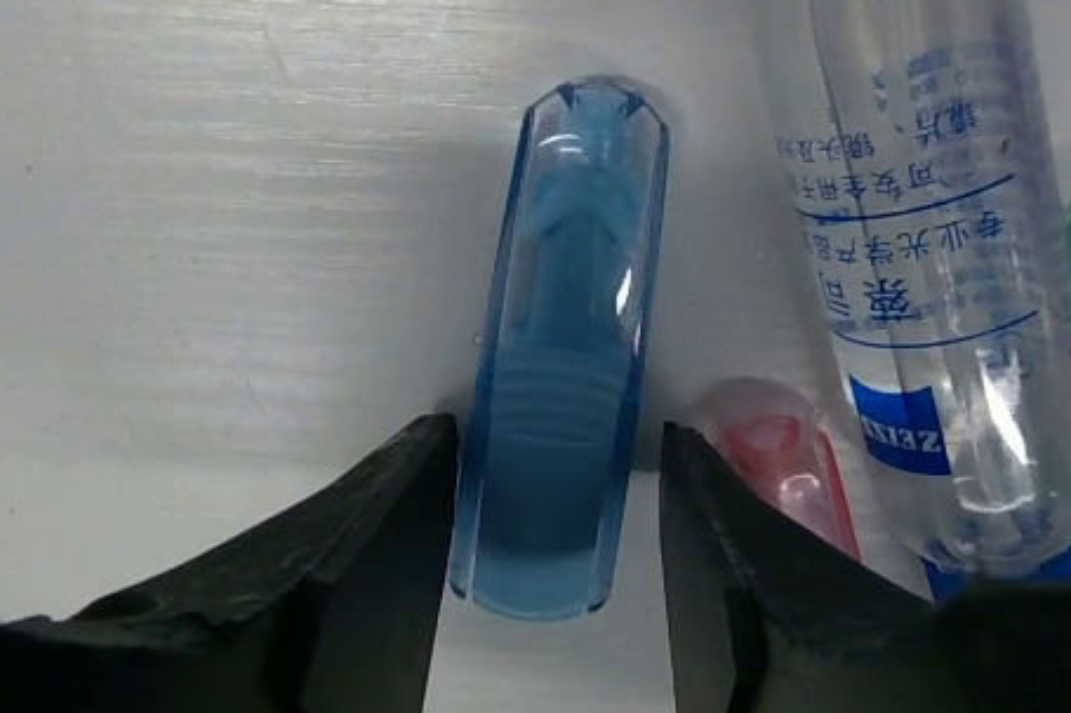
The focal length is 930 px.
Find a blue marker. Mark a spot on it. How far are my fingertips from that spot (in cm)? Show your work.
Where the fingertips would meet: at (550, 441), depth ~ 14.9 cm
Blue marker: at (549, 441), depth ~ 13.5 cm
Ahead = object depth - fingertip depth = 13.5 - 14.9 = -1.4 cm
Right of the fingertips ~ 0.0 cm
Down from the fingertips ~ -0.2 cm
Straight-line distance = sqrt(ahead**2 + right**2 + down**2) = sqrt((-1.4)**2 + 0.0**2 + (-0.2)**2) = 1.4 cm
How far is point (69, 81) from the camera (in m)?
0.128
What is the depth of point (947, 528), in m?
0.129
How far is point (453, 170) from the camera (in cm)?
13.3
